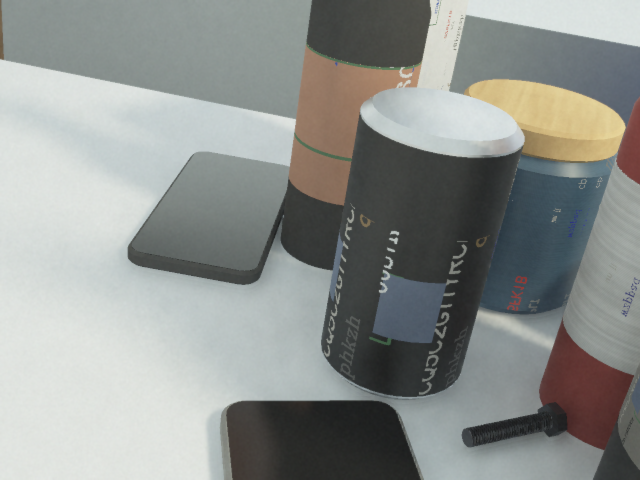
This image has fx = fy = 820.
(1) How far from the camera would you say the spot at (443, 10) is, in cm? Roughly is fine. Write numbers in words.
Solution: forty-eight centimetres
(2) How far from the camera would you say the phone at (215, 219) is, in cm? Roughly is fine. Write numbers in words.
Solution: forty-six centimetres
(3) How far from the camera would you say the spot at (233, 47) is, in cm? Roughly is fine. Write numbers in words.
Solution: three hundred forty-eight centimetres
